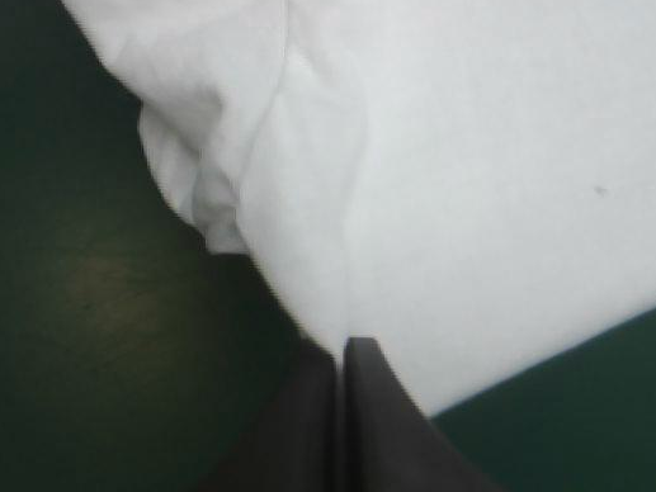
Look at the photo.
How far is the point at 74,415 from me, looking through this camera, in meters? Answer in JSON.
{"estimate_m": 0.203}

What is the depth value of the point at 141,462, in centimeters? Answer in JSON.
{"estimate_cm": 20.6}

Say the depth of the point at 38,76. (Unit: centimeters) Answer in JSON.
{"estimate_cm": 18.2}

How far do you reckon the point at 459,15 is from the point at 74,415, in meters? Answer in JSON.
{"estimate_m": 0.170}

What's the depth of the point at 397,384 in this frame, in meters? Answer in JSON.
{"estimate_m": 0.098}

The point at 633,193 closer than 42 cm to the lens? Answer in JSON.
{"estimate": true}

